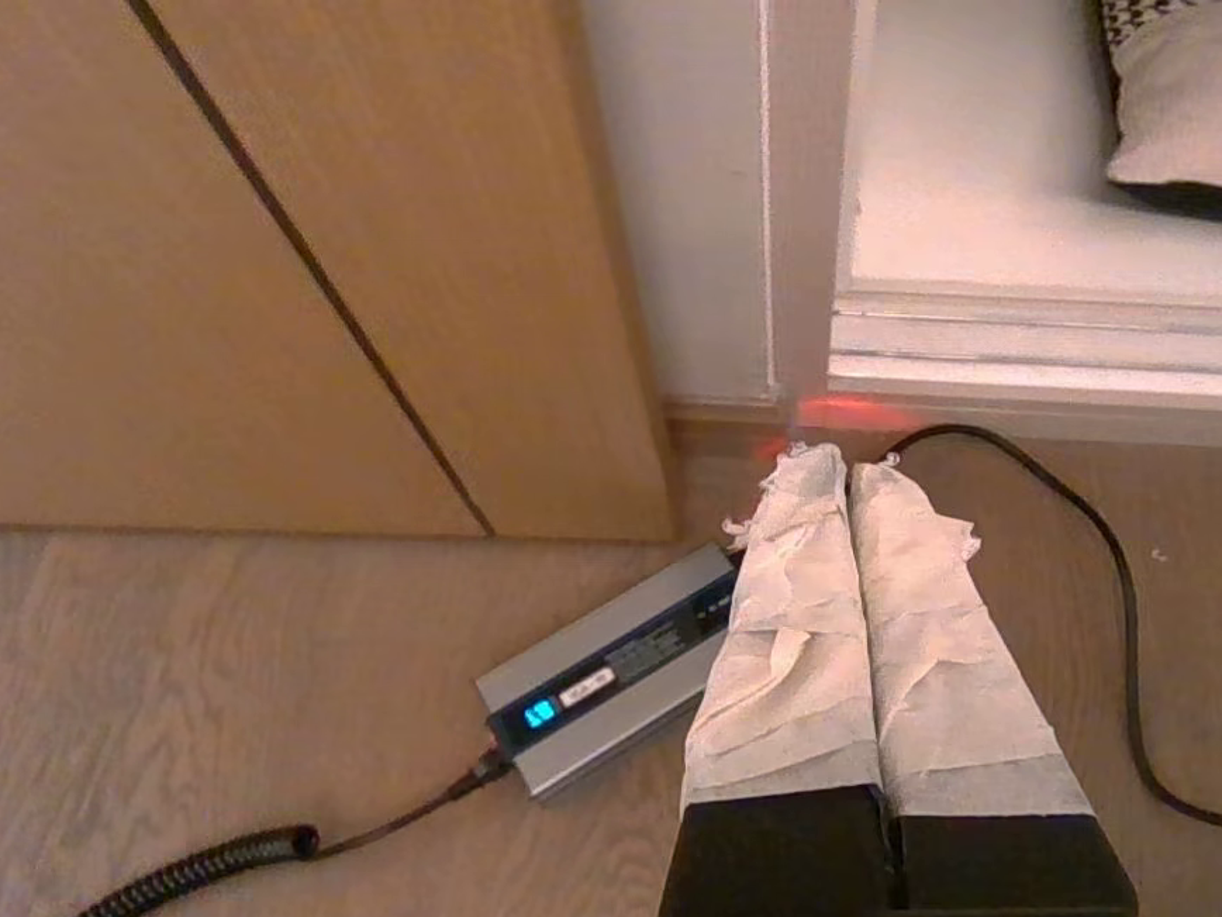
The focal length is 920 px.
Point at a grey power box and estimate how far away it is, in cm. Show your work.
Position in the image: (583, 695)
Endpoints: (592, 612), (657, 724)
Span in pixels = √((657 - 592)² + (724 - 612)²) = 129 px
True span ≈ 10.2 cm
Distance from the camera = focal length × true span / span in pixels = 920 × 10.2 / 129 = 72.7 cm
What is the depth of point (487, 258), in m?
0.476
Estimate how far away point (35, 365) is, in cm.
56.9
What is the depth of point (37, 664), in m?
0.765
